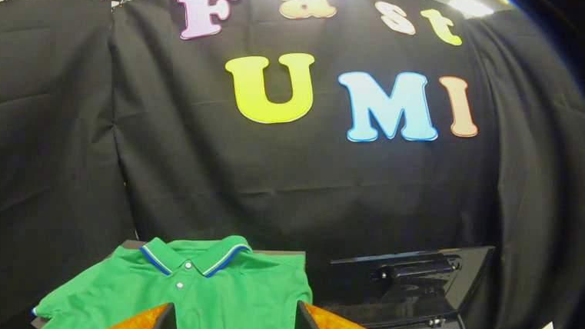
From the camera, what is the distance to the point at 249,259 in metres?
0.33

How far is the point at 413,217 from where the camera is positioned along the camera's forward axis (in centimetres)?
90.9

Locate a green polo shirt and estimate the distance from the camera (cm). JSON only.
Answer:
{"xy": [211, 325], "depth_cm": 20.4}

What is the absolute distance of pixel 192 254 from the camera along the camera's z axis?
376 millimetres

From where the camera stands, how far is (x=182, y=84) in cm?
81.2

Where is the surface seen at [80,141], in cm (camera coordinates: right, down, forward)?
(-74.6, -13.9, 64.9)

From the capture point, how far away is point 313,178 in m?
0.91

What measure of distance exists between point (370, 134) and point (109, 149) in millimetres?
992

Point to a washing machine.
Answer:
[434,328]

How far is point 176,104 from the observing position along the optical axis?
82.1 centimetres

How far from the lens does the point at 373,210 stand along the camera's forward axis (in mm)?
908

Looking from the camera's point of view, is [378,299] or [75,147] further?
[75,147]

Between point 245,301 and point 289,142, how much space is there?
0.70 metres

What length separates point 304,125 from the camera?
895 mm

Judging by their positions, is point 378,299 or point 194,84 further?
point 194,84

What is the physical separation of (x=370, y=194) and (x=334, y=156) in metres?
0.21

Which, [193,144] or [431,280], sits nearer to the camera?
[431,280]

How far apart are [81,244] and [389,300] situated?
96.9 cm

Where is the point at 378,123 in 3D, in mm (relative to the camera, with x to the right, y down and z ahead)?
(326, -184, 880)
